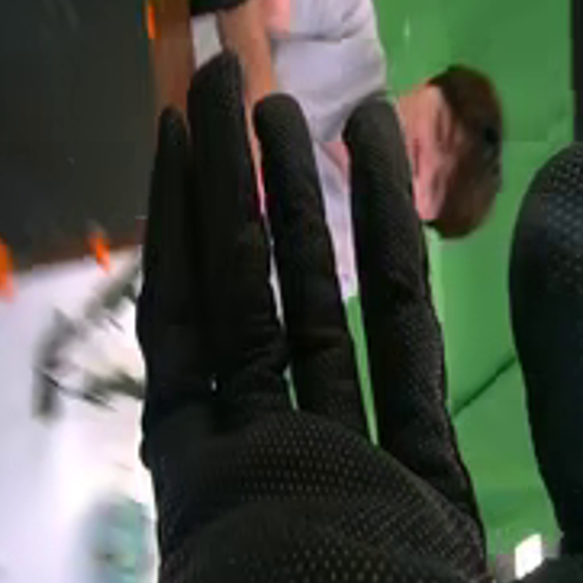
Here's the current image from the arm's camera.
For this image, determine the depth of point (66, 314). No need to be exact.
Roughly 9 in from the viewpoint.
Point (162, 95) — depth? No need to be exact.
Its depth is about 16 in.
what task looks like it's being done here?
No clear task is visible; the gloved hand is just held open and isn't visibly gripping anything.
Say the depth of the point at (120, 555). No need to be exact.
The depth is 10 in.
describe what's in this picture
A black textured glove with its fingers extended fills the foreground, with a dark-haired person in a light top appearing sideways against a green backdrop and a blurry white surface on the left.
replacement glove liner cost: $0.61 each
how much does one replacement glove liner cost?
$0.61
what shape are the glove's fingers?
long and narrow with rounded tips
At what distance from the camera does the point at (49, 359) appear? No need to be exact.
Around 8 in.
